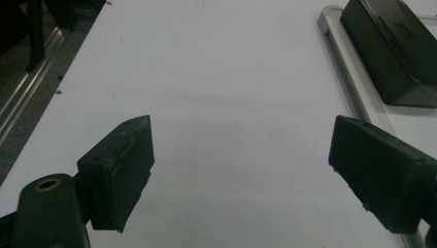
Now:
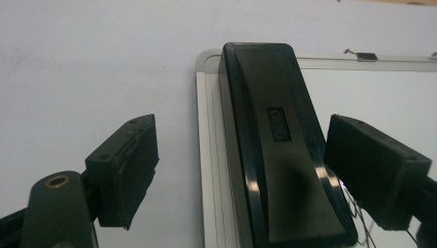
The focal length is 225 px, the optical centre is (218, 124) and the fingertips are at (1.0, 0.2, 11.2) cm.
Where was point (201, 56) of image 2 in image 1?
[325, 8]
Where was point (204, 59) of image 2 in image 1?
[328, 9]
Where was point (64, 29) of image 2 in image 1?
out of view
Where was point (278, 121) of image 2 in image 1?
[403, 30]
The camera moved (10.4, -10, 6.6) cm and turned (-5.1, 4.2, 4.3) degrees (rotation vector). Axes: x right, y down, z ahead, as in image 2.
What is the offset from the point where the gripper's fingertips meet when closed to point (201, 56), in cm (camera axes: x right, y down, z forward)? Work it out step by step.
In image 1: (325, 8)
Lens distortion: small
Without the rotation = (325, 8) rotated by (5.1, -4.2, -4.3) degrees = (301, -22)
Parallax in x = 301 - 201 = 100 px
Pixels from centre = 301 - 218 = 83 px
Depth = (focal length * move right - pixels from centre * move ahead) / parallax = (225 * 10.4 - 83 * 6.6) / 100 = (2340 - 547.8) / 100 = 1792.2 / 100 = 17.9 cm
Right of the camera = (x - centre x) * depth / focal length = (201 - 218) * 17.9 / 225 = -1.4 cm
Down from the camera = (y - centre y) * depth / focal length = (56 - 124) * 17.9 / 225 = -5.4 cm
Offset = (right, down, depth) - fingertips = (-1.4, -5.4, 17.9) - (1.0, 0.2, 11.2) = (-2.4, -5.6, 6.7) cm
Between the fingers? no
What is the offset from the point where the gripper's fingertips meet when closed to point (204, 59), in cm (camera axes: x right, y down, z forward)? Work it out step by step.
In image 1: (328, 9)
Lens distortion: small
Without the rotation = (328, 9) rotated by (5.1, -4.2, -4.3) degrees = (304, -21)
Parallax in x = 304 - 204 = 100 px
Pixels from centre = 304 - 218 = 86 px
Depth = (focal length * move right - pixels from centre * move ahead) / parallax = (225 * 10.4 - 86 * 6.6) / 100 = (2340 - 567.6) / 100 = 1772.4 / 100 = 17.7 cm
Right of the camera = (x - centre x) * depth / focal length = (204 - 218) * 17.7 / 225 = -1.1 cm
Down from the camera = (y - centre y) * depth / focal length = (59 - 124) * 17.7 / 225 = -5.1 cm
Offset = (right, down, depth) - fingertips = (-1.1, -5.1, 17.7) - (1.0, 0.2, 11.2) = (-2.1, -5.3, 6.5) cm
Between the fingers? no
